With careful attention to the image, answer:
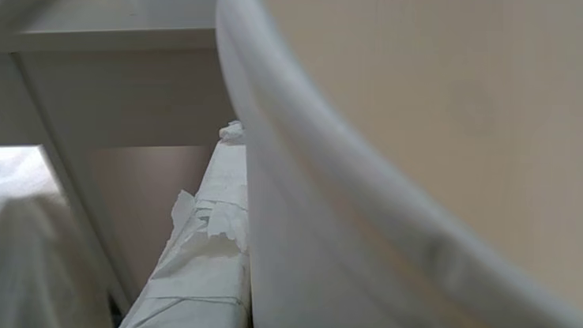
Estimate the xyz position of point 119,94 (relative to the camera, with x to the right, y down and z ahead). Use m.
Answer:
(-0.125, -0.050, 0.388)

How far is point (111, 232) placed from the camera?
19.80 inches

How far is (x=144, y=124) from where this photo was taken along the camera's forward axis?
0.407 m

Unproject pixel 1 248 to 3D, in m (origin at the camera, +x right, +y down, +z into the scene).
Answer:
(-0.360, 0.106, 0.657)

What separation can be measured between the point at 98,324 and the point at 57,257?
106mm

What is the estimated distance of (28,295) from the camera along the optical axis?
0.663 m

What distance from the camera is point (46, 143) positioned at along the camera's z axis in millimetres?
432

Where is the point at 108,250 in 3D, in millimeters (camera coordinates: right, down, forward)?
(-179, 85, 513)

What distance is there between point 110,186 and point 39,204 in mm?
206

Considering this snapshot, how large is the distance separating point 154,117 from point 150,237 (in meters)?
0.224

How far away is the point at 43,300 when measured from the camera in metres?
0.659

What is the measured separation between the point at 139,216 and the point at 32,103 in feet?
0.609

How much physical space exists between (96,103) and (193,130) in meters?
0.073

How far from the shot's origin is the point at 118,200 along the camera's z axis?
1.675 ft

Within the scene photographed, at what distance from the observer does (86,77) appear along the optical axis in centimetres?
38.2

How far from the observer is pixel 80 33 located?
0.357m

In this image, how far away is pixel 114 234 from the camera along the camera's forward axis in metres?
0.505
